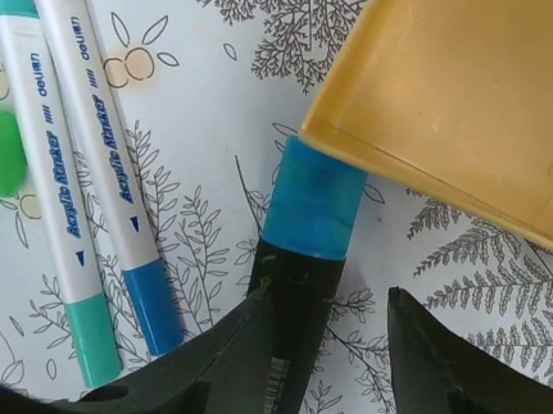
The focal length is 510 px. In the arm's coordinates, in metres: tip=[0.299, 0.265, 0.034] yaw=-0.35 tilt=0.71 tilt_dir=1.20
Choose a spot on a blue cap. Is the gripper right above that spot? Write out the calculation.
Blue cap: at (306, 242)
Where the gripper would land: (329, 297)
Offset right in the image ≈ -0.006 m
Offset up in the image ≈ 0.017 m
Image right, in the arm's axes = (cos(yaw), sin(yaw)) = (cos(-0.35), sin(-0.35)) = (0.939, -0.343)
Image up, in the arm's axes = (-sin(yaw), cos(yaw)) = (0.343, 0.939)
Move = offset right × image right + offset up × image up = -0.006 × (0.939, -0.343) + 0.017 × (0.343, 0.939) = (0.000, 0.018) m
New position = tip + move = (0.299, 0.265) + (0.000, 0.018) = (0.299, 0.283) m
Length of the move = √(0.000² + 0.018²) = 0.018 m
Lined up (within 0.02 m)? 0.018 < 0.02, so yes
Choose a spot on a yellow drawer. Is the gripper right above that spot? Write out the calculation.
Yellow drawer: at (539, 89)
Where the gripper would land: (329, 297)
Offset right in the image ≈ 0.065 m
Offset up in the image ≈ 0.063 m
Image right, in the arm's axes = (cos(yaw), sin(yaw)) = (cos(-0.35), sin(-0.35)) = (0.939, -0.343)
Image up, in the arm's axes = (-sin(yaw), cos(yaw)) = (0.343, 0.939)
Move = offset right × image right + offset up × image up = 0.065 × (0.939, -0.343) + 0.063 × (0.343, 0.939) = (0.083, 0.037) m
New position = tip + move = (0.299, 0.265) + (0.083, 0.037) = (0.382, 0.302) m
Length of the move = √(0.083² + 0.037²) = 0.091 m
Lined up (within 0.02 m)? 0.091 ≥ 0.02, so no
